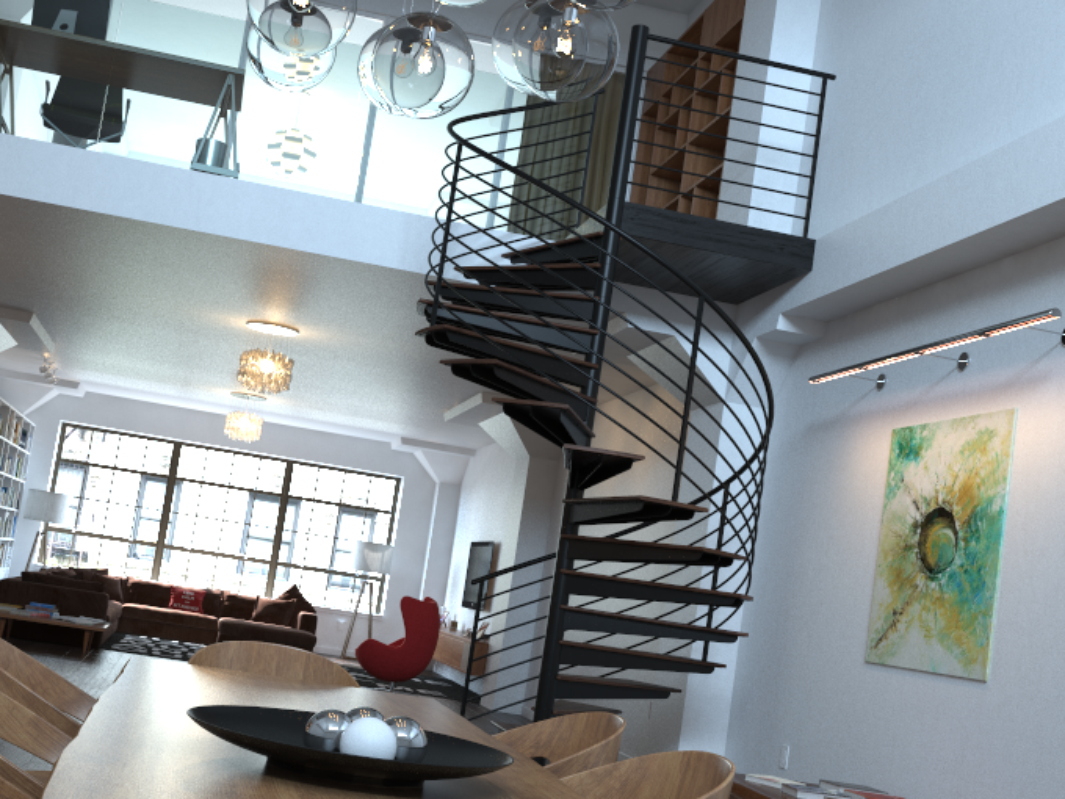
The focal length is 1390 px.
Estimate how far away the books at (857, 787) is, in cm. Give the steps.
Opposite edges: (818, 783), (886, 792)
Actual span ≈ 31.8 cm
Span in the image = √((886 - 818)² + (792 - 783)²) = 69 px
Depth = focal length × actual span / span in the image = 1390 × 31.8 / 69 = 640.6 cm
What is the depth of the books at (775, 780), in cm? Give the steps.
Opposite edges: (744, 777), (806, 787)
Actual span ≈ 28.4 cm
Span in the image = √((806 - 744)² + (787 - 777)²) = 63 px
Depth = focal length × actual span / span in the image = 1390 × 28.4 / 63 = 626.6 cm
